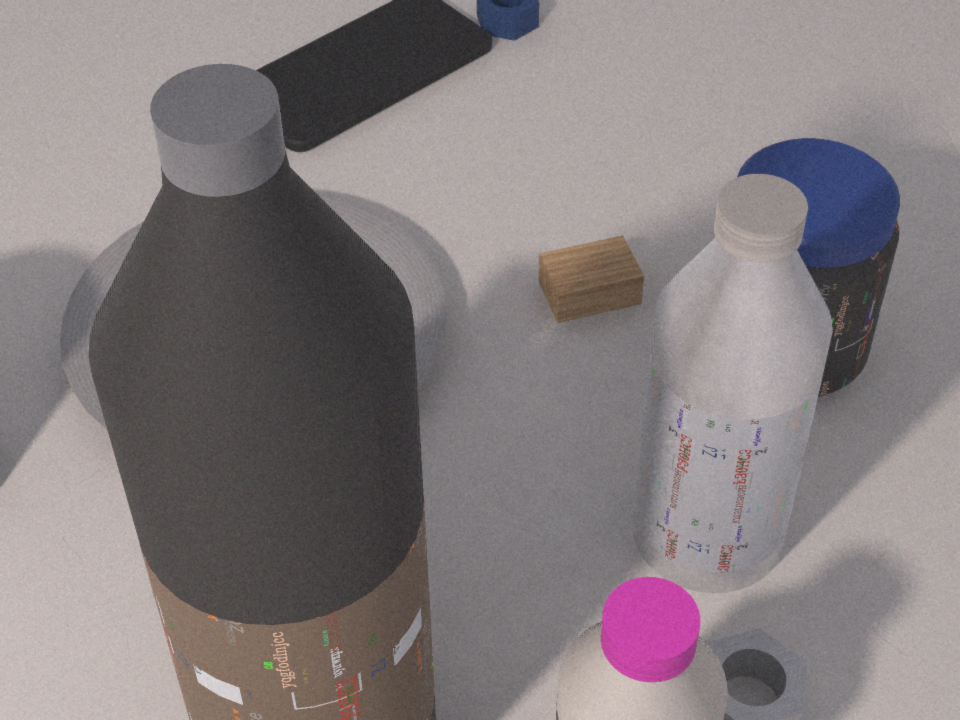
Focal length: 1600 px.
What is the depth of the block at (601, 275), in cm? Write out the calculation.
Physical size ≈ 4.7 cm
Edges: (542, 289), (639, 267)
Size in the image = √((639 − 542)² + (289 − 267)²) = 99 px
Depth = focal length × physical size / size in the image = 1600 × 4.7 / 99 = 76.0 cm
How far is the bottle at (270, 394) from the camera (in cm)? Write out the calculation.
Physical size ≈ 8.5 cm
Edges: (100, 404), (417, 386)
Size in the image = √((417 − 100)² + (404 − 386)²) = 318 px
Depth = focal length × physical size / size in the image = 1600 × 8.5 / 318 = 42.8 cm
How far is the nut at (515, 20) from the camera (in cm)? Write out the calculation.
Physical size ≈ 3.4 cm
Edges: (478, 20), (538, 20)
Size in the image = 538 − 478 = 60 px
Depth = focal length × physical size / size in the image = 1600 × 3.4 / 60 = 90.7 cm
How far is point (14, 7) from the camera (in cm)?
92.5
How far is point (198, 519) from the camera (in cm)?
42.7
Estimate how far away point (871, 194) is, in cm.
66.7
